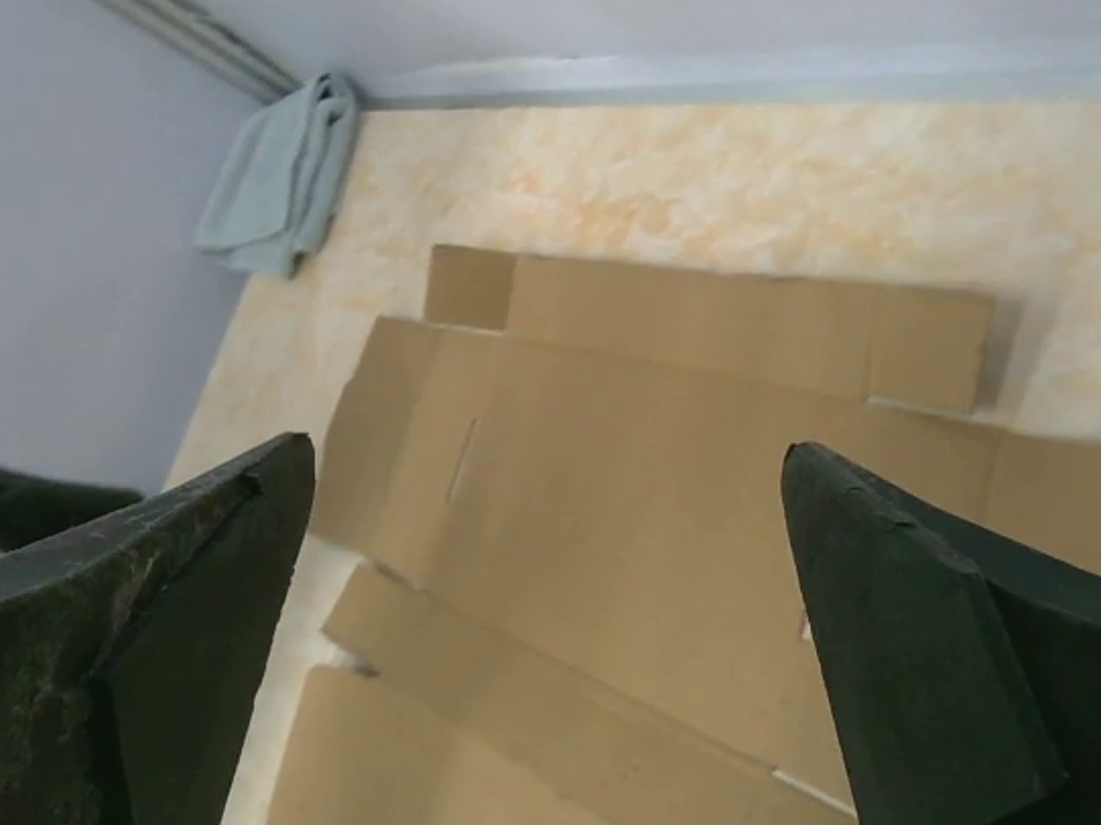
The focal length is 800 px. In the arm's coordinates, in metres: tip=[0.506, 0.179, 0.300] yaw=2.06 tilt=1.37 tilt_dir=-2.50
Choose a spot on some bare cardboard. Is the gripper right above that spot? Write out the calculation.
Bare cardboard: at (858, 340)
Going straight down, the gripper lands at: (904, 621)
Error right in the image ≈ 0.003 m
Error up in the image ≈ 0.137 m
Image right, in the arm's axes = (cos(yaw), sin(yaw)) = (cos(2.06), sin(2.06)) = (-0.470, 0.883)
Image up, in the arm's axes = (-sin(yaw), cos(yaw)) = (-0.883, -0.470)
Move = error right × image right + error up × image up = 0.003 × (-0.470, 0.883) + 0.137 × (-0.883, -0.470) = (-0.122, -0.062) m
New position = tip + move = (0.506, 0.179) + (-0.122, -0.062) = (0.384, 0.117) m
Length of the move = √((-0.122)² + (-0.062)²) = 0.137 m
Lined up (within 0.02 m)? 0.137 ≥ 0.02, so no
